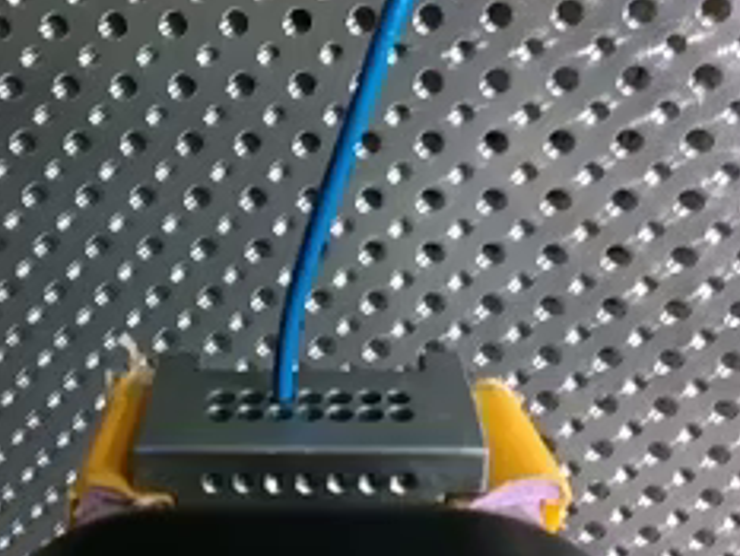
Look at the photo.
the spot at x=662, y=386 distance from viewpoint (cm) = 34.6
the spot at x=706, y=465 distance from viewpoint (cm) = 36.1
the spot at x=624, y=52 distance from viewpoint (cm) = 29.1
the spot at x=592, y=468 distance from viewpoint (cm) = 36.7
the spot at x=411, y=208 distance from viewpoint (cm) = 32.2
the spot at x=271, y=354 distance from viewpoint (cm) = 35.8
